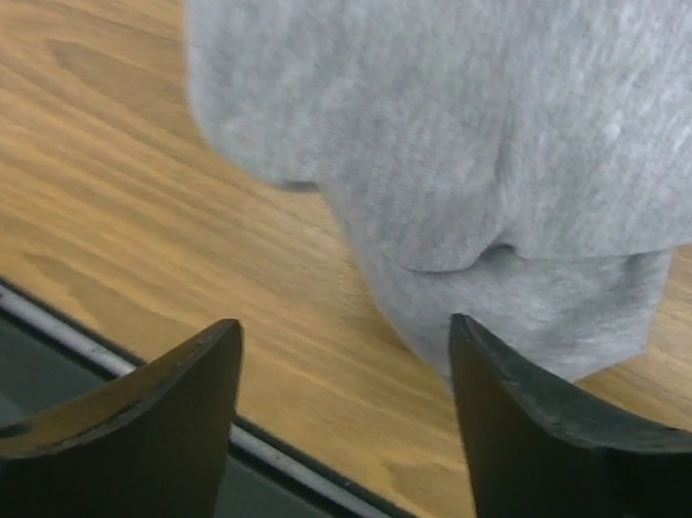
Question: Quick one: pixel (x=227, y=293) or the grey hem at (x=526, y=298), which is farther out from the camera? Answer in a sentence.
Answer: Given the grey hem at (x=526, y=298) and pixel (x=227, y=293), the farther one from the lens is pixel (x=227, y=293).

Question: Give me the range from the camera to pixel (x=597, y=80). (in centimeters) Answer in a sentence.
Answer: Relative to the camera, pixel (x=597, y=80) sits at a depth of 16.5cm.

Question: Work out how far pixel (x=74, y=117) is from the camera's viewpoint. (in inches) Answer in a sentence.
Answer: Looking through the camera, pixel (x=74, y=117) is about 9.0in away.

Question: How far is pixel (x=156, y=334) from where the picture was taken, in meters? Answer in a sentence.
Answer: From the lens, pixel (x=156, y=334) is about 0.239m away.

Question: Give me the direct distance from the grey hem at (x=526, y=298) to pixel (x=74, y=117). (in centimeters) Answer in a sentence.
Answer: The actual distance between the grey hem at (x=526, y=298) and pixel (x=74, y=117) is close to 19.4cm.

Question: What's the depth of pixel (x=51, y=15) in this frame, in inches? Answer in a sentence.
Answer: Relative to the camera, pixel (x=51, y=15) sits at a depth of 8.7in.

